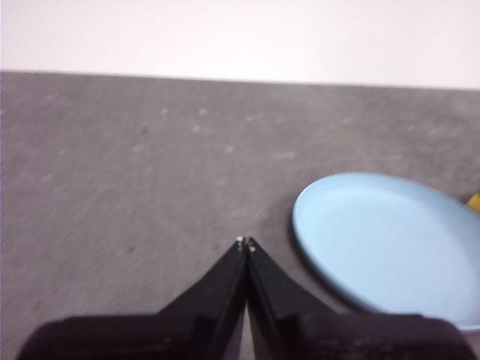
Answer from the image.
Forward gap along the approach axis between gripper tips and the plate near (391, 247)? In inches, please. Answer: 6.8
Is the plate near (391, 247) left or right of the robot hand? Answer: right
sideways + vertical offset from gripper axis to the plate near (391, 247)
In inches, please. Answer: right 5.5 / down 4.1
